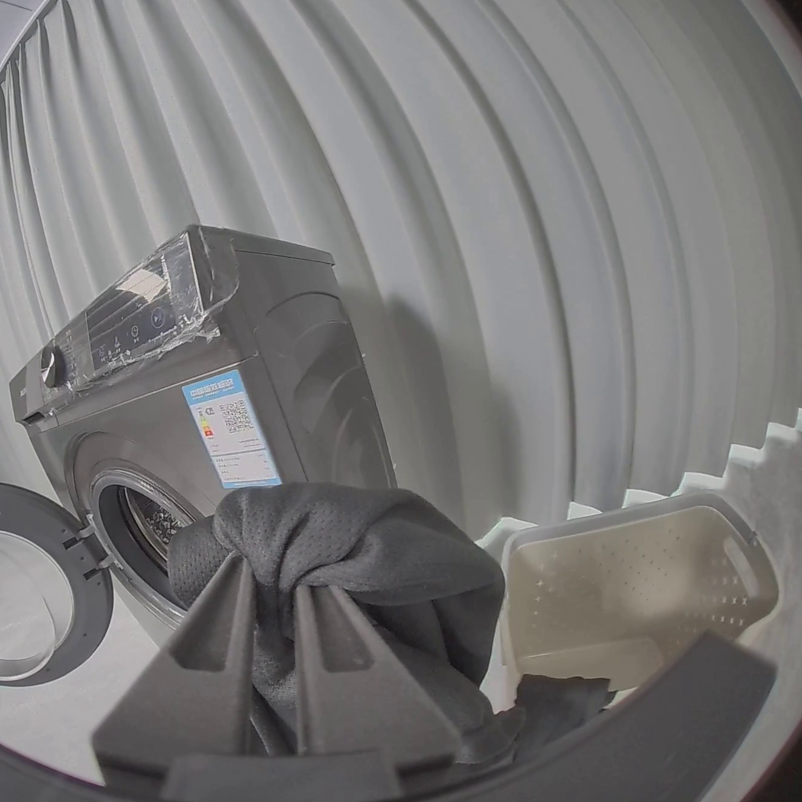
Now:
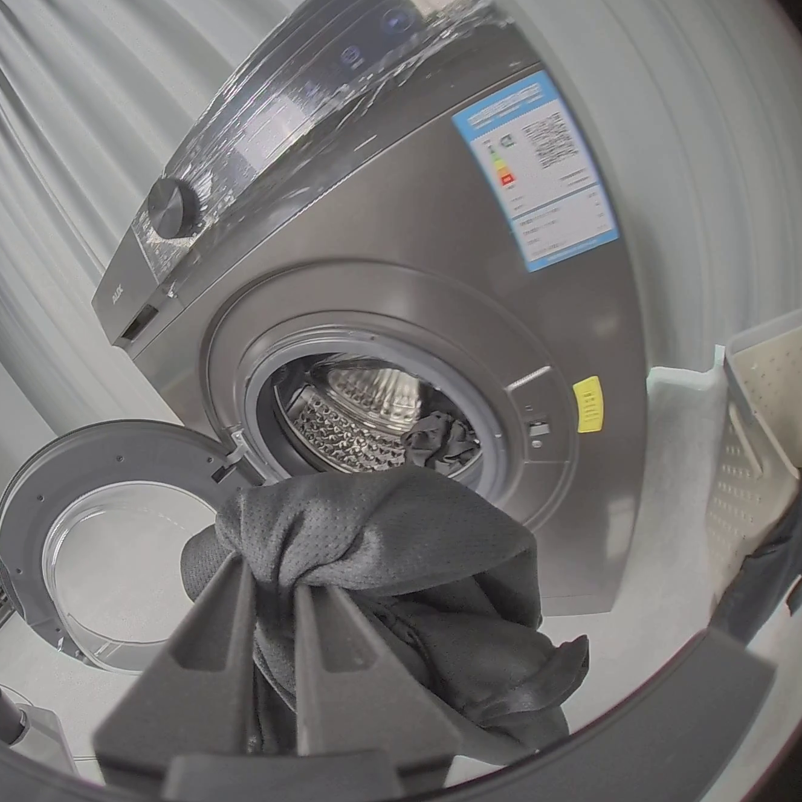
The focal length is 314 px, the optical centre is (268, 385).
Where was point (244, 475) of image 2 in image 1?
[88, 548]
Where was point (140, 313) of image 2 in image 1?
[33, 414]
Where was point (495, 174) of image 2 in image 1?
[202, 428]
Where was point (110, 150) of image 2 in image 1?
[79, 227]
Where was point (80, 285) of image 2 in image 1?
[26, 328]
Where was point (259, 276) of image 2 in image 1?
[96, 430]
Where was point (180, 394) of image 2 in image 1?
[54, 475]
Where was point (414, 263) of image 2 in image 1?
[168, 459]
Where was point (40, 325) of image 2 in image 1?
out of view
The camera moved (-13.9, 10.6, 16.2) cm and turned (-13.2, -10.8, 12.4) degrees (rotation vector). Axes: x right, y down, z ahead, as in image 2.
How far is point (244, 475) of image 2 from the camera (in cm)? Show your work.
Match in image 1: (88, 548)
Lens distortion: too large to triangulate
Estimated depth: about 47.8 cm
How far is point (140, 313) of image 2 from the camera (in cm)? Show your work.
Match in image 1: (33, 414)
Lens distortion: too large to triangulate
Estimated depth: about 39.8 cm
